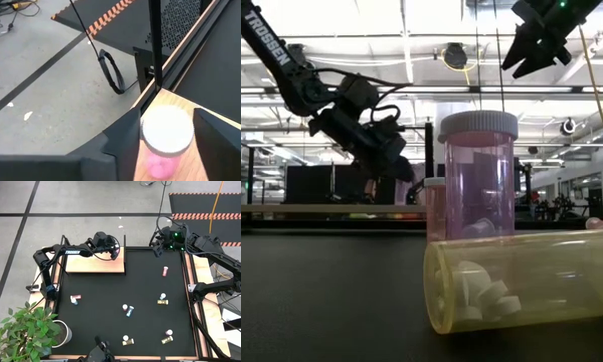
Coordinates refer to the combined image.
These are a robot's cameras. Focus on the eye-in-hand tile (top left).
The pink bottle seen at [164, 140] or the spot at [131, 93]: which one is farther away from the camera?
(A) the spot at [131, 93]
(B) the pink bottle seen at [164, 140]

A

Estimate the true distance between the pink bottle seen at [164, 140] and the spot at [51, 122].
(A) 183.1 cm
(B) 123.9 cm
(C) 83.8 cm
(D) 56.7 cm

B

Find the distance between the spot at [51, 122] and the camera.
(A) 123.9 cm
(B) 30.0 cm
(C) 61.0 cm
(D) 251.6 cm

A

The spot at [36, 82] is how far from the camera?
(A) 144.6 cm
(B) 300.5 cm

A

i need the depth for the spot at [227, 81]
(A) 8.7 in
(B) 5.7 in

A

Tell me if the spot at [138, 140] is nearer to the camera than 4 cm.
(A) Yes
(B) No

B

